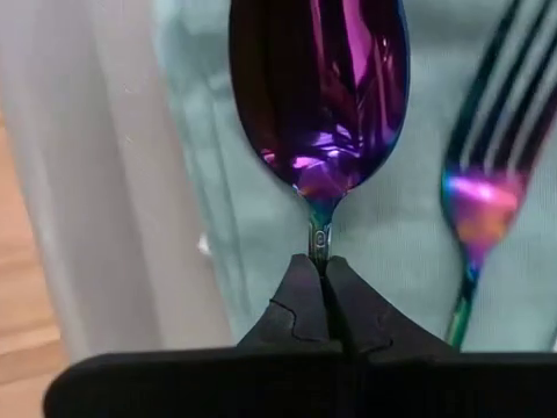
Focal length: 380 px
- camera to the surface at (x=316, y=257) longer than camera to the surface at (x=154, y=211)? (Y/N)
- N
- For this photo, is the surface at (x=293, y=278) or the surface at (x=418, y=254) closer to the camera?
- the surface at (x=293, y=278)
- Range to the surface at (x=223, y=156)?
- about 11.5 centimeters
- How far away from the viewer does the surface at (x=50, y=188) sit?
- about 12.2 centimeters
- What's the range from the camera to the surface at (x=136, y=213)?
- about 12.6 centimeters
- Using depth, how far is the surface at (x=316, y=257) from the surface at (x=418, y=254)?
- about 3.5 centimeters
